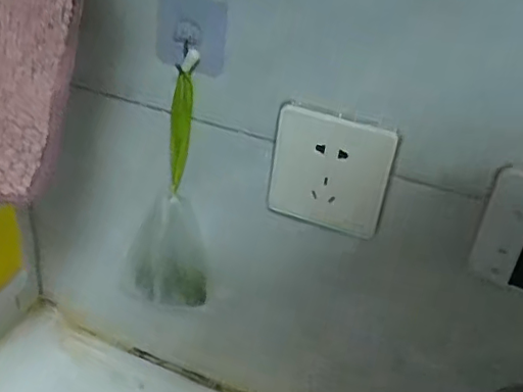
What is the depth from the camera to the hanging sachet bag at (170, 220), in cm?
50.9
